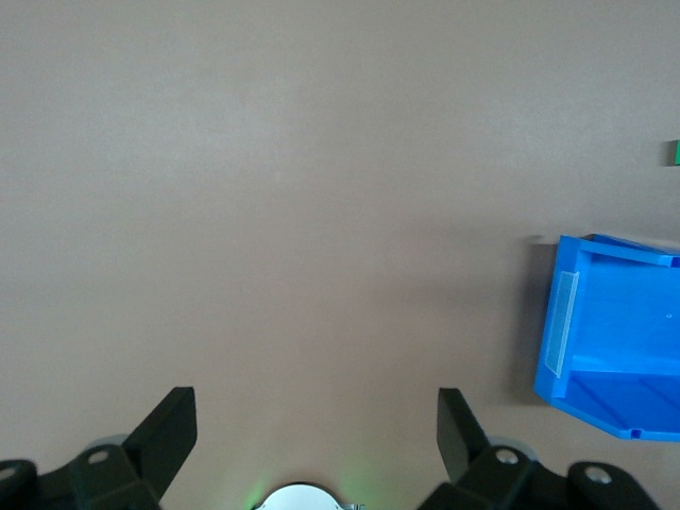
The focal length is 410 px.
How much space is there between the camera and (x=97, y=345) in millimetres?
663

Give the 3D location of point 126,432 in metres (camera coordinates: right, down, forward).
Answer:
(-0.369, 0.296, 0.696)

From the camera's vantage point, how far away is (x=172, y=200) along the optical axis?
2.005ft

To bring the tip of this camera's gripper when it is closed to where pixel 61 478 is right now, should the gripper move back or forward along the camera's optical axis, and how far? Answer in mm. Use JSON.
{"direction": "back", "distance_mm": 60}

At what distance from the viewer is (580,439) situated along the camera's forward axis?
68.0 centimetres

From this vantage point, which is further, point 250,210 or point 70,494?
point 250,210

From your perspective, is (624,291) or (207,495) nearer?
(624,291)

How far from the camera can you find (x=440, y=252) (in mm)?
619

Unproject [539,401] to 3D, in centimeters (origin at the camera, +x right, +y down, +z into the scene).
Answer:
(32.0, 23.1, 66.7)

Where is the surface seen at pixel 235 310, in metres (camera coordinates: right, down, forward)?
(-0.169, 0.080, 0.645)

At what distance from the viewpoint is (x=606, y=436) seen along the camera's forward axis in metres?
0.677

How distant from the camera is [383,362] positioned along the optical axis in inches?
25.93

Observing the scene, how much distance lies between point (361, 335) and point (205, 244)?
0.278m

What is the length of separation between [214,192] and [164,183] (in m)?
0.075

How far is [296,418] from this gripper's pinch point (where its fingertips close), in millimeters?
560

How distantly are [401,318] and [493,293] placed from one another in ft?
0.480

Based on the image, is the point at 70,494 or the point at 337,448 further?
the point at 337,448

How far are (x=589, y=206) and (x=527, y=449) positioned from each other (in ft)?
1.345

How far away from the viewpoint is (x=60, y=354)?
26.30 inches

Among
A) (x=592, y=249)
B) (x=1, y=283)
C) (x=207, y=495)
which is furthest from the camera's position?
(x=207, y=495)

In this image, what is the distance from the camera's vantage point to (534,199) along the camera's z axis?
599mm

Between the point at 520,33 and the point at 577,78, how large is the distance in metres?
0.101

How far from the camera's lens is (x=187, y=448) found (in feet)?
0.472

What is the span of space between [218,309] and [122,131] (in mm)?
297

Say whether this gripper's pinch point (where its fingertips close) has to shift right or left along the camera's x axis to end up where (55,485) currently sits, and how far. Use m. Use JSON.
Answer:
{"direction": "left", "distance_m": 0.062}

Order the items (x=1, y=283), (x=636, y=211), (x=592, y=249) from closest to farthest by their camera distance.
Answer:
(x=592, y=249) → (x=636, y=211) → (x=1, y=283)

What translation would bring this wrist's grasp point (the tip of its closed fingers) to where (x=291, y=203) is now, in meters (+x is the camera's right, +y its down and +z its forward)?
(-0.066, -0.145, 0.444)
